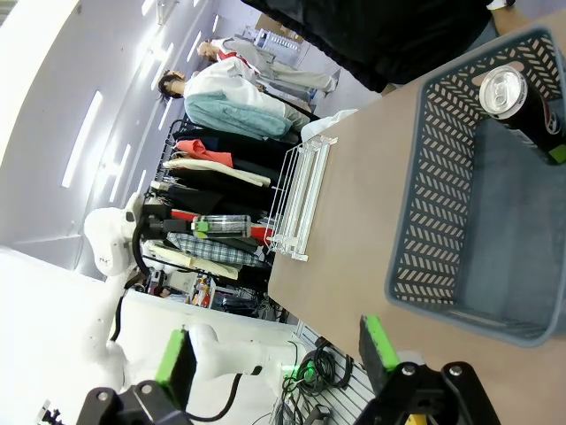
The z-distance from the camera to the spot at pixel [329, 185] is 2.9 ft.
As the crow flies, the spot at pixel [145, 38] to the spot at pixel [325, 322] is 13.8 ft.
The spot at pixel [145, 38] has a depth from the camera of 11.3 ft.
Measured from the camera, the farther of the spot at pixel [271, 123] and the spot at pixel [53, 177] is the spot at pixel [53, 177].
The spot at pixel [53, 177] lies at a distance from the spot at pixel [272, 278] of about 9.0 ft.
The z-distance from the camera to the spot at pixel [79, 107] is 8.8 ft.
The depth of the spot at pixel [325, 322] is 2.3 ft.
The camera sees the spot at pixel [272, 278] at a depth of 3.6 ft.
